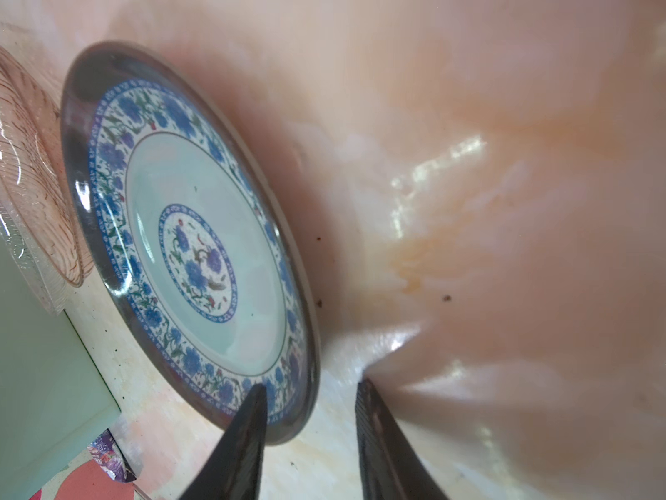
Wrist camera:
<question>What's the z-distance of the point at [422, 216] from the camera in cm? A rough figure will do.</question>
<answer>7 cm</answer>
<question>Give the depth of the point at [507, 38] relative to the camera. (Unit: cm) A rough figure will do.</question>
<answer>5 cm</answer>
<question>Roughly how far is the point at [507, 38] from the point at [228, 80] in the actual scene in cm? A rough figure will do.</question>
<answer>7 cm</answer>
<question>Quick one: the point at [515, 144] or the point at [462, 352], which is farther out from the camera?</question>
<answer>the point at [462, 352]</answer>
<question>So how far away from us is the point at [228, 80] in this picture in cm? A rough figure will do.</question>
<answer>8 cm</answer>
